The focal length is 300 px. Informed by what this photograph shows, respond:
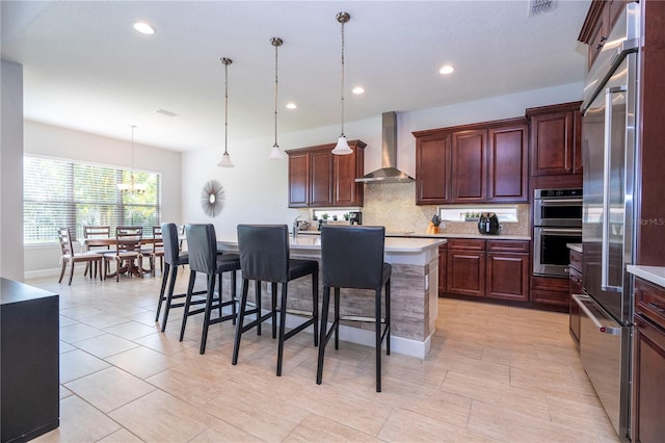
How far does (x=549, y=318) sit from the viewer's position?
332 centimetres

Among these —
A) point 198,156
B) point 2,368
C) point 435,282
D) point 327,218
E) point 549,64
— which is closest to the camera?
point 2,368

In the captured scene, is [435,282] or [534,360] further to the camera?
[435,282]

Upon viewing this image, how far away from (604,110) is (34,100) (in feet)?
21.3

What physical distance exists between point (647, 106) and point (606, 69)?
1.56ft

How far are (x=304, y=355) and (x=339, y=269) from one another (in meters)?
0.87

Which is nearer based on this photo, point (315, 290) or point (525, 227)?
point (315, 290)

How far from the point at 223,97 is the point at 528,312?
4.77 metres

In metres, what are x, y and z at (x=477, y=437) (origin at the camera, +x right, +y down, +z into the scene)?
(0.71, 1.06, 1.50)

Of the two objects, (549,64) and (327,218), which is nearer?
(549,64)

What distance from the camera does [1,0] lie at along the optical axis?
2.83 meters

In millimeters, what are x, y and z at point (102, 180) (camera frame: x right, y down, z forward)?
(-4817, -859, 6379)

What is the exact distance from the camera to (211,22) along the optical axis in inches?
103

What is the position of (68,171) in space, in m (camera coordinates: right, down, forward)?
(-5.08, -0.97, 5.85)

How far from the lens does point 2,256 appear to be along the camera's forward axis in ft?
10.6

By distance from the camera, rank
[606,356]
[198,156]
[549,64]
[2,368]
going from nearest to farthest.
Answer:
[2,368] → [606,356] → [549,64] → [198,156]

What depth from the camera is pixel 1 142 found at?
10.6 ft

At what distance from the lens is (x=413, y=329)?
238 cm

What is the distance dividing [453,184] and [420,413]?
10.7ft

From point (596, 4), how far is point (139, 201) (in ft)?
26.4

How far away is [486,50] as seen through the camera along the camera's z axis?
3055 mm

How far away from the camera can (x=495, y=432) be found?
154 cm

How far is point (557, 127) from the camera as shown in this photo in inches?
139
